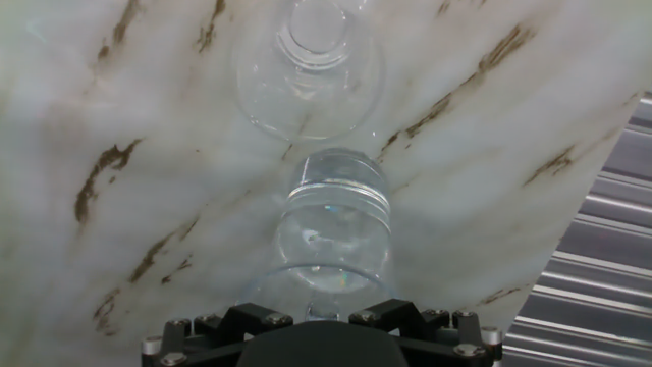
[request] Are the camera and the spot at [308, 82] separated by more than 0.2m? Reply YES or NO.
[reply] YES
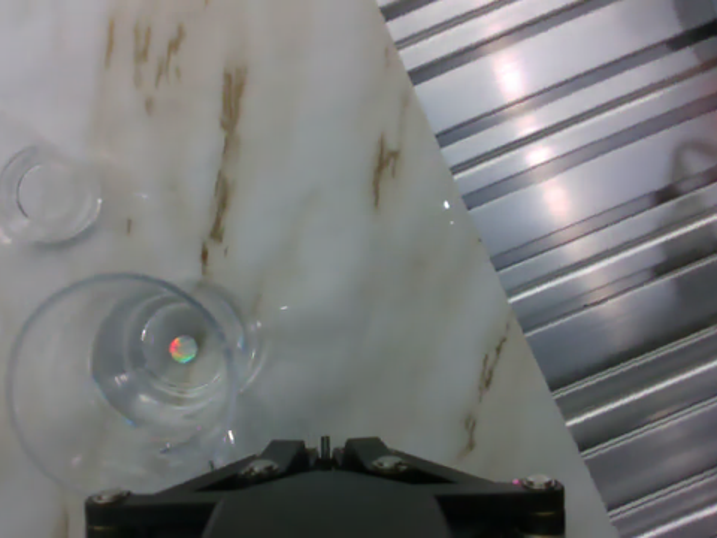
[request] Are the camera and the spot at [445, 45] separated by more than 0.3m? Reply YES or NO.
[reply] YES
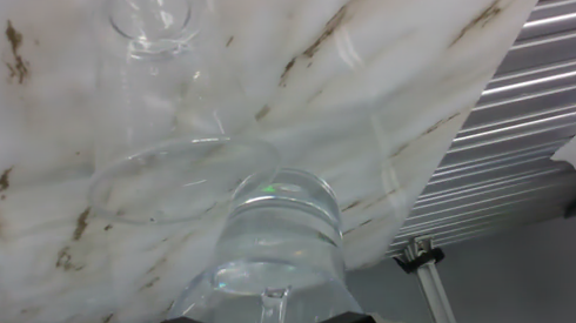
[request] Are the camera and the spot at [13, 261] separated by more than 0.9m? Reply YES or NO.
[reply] NO
